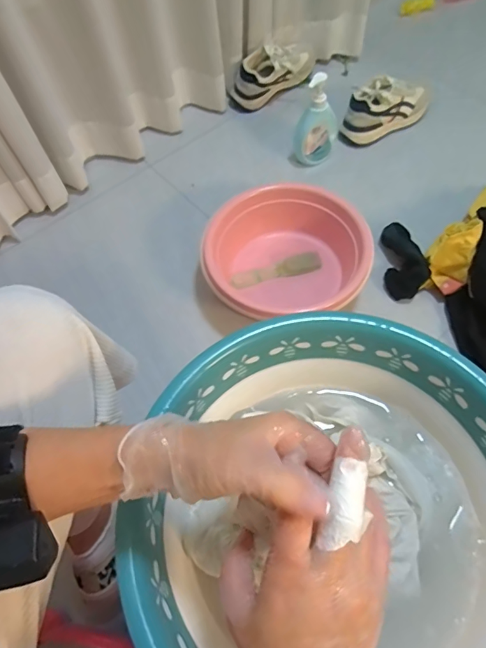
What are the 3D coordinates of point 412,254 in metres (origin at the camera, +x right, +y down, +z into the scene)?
(0.348, -0.142, 0.920)

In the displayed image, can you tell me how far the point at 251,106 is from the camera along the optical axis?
4.021 ft

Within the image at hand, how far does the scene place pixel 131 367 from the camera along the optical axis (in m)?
0.565

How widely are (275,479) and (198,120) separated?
1.161m

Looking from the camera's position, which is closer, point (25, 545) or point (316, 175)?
point (25, 545)

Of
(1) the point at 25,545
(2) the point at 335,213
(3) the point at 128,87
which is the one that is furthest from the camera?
(3) the point at 128,87

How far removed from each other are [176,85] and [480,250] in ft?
2.765

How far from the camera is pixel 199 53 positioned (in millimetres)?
1149

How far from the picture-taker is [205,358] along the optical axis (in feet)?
1.482

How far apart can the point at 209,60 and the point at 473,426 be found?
1.103m

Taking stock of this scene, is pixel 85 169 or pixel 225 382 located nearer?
pixel 225 382

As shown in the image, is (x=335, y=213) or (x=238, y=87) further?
(x=238, y=87)

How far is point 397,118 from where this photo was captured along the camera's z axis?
1138 millimetres

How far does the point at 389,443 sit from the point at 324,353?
0.394 feet

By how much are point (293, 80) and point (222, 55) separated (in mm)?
207

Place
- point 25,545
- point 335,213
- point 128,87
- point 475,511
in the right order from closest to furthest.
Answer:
point 25,545 < point 475,511 < point 335,213 < point 128,87

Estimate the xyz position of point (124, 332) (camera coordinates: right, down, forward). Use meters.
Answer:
(-0.245, 0.018, 0.932)

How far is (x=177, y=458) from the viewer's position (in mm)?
265

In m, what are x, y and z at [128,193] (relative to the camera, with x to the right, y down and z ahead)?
(-0.280, -0.319, 1.100)

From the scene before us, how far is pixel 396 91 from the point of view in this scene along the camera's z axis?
109.3cm

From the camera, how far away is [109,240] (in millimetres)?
1029

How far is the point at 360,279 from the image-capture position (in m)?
0.809

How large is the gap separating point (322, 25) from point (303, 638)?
144.0 centimetres
